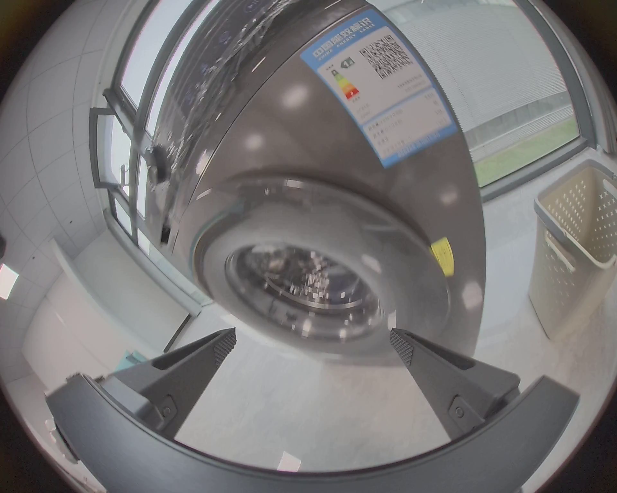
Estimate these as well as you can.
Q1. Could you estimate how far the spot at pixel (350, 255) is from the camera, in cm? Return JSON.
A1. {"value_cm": 19.8}

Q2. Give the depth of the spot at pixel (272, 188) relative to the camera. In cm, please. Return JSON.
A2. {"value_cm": 16.8}

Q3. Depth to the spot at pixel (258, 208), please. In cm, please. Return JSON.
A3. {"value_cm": 19.3}

